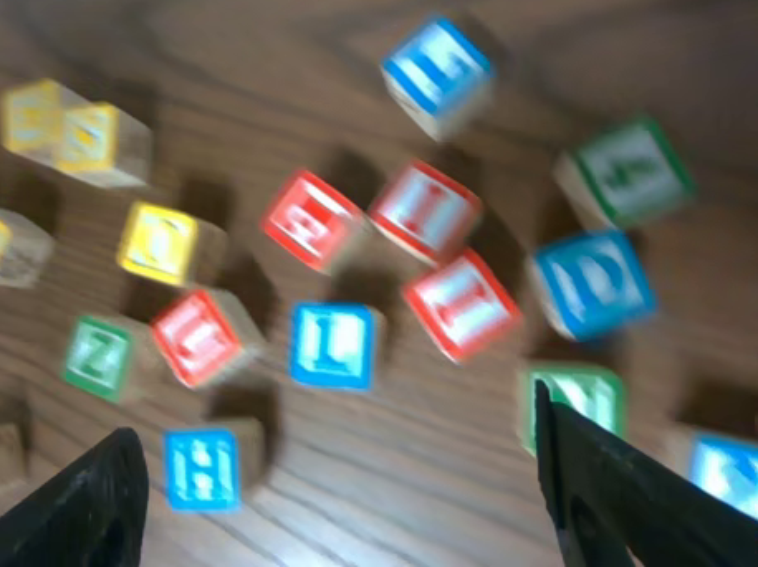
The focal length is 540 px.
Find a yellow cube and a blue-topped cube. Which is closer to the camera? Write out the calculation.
Yellow cube: pixel (174, 245), depth ≈ 22.8 cm
Blue-topped cube: pixel (336, 326), depth ≈ 20.6 cm
Depths: 20.6 < 22.8
Closer to the camera: blue-topped cube
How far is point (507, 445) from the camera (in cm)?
21.4
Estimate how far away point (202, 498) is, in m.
0.211
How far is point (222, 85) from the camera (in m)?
0.267
